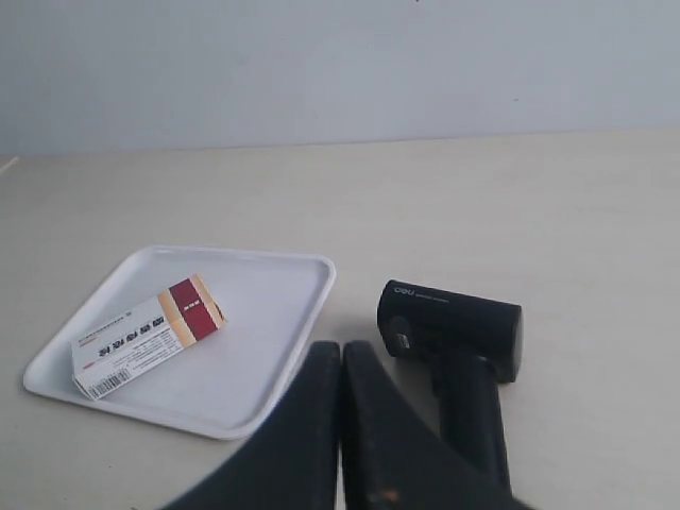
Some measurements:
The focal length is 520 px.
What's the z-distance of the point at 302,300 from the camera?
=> 48.4 centimetres
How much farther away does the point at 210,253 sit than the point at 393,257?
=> 7.6 centimetres
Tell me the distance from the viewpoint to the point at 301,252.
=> 54.1 centimetres
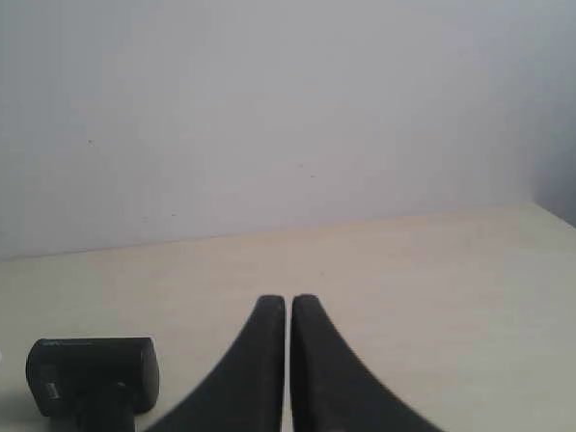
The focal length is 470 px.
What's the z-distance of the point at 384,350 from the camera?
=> 45.3 centimetres
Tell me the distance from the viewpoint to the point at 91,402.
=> 36.8 centimetres
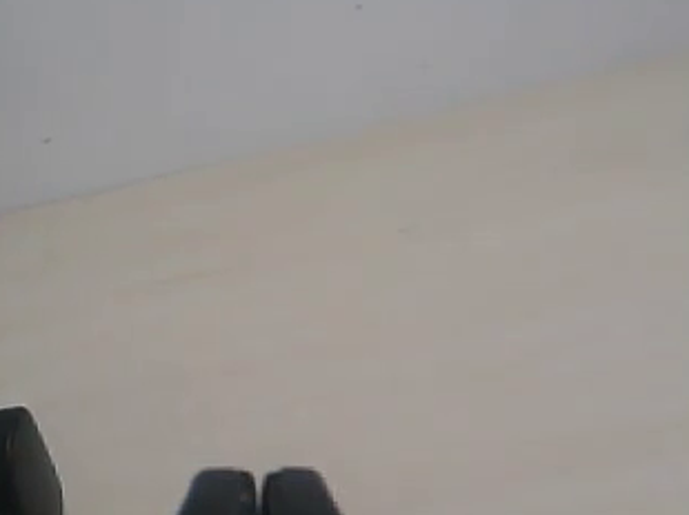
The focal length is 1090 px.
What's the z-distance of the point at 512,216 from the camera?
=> 57.0 centimetres
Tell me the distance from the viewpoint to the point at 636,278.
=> 50.3 centimetres
